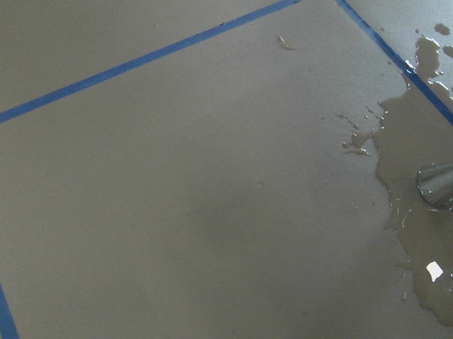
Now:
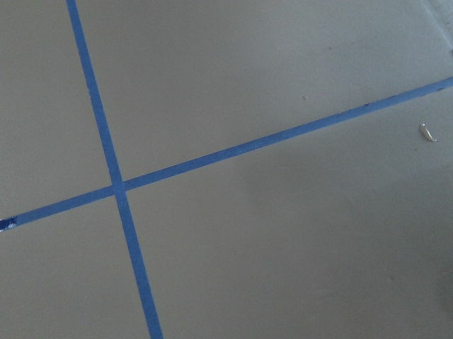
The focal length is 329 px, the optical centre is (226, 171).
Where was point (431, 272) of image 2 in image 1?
[301, 171]
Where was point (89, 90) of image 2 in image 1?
out of view
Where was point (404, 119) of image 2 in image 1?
[261, 33]
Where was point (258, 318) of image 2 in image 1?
[116, 248]
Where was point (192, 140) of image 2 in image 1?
[32, 81]
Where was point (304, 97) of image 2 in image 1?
[155, 25]
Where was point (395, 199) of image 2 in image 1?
[258, 107]
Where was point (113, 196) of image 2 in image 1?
out of view
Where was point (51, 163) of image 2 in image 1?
out of view
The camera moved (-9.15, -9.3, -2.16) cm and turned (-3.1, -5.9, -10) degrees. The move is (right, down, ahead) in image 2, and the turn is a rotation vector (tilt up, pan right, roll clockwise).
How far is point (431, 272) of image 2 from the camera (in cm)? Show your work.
Same point in image 1: (301, 171)
Lens distortion: small
With the camera's turn undone = (301, 171) rotated by (3.1, 5.9, 10) degrees = (338, 169)
Shift in y = 169 − 272 = -103 px
Pixels from centre = 169 − 171 = -2 px
Depth = (focal length × move down − pixels from centre × move ahead) ÷ shift = (329 × (-9.3) − (-2) × (-2.16)) ÷ (-103) = (-3059.7 − 4.32) ÷ (-103) = -3064.02 ÷ (-103) = 29.7 cm
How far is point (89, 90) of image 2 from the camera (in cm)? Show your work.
Same point in image 1: out of view, so can't triangulate
Depth ≈ 33.9 cm
